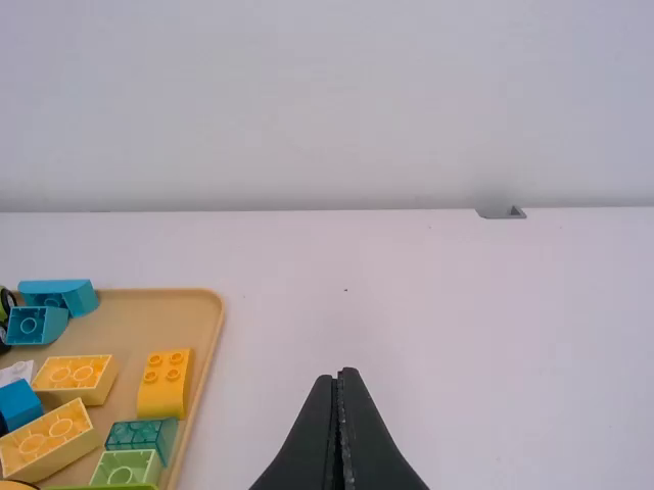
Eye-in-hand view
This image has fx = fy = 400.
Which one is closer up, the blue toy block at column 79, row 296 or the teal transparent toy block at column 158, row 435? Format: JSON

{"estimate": "teal transparent toy block"}

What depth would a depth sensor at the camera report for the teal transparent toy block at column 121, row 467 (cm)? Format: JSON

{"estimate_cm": 23.4}

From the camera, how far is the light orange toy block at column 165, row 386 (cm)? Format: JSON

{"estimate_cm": 28.8}

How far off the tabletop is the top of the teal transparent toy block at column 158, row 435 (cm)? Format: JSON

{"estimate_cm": 3.2}

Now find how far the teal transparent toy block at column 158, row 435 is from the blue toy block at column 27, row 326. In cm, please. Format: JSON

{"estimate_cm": 18.7}

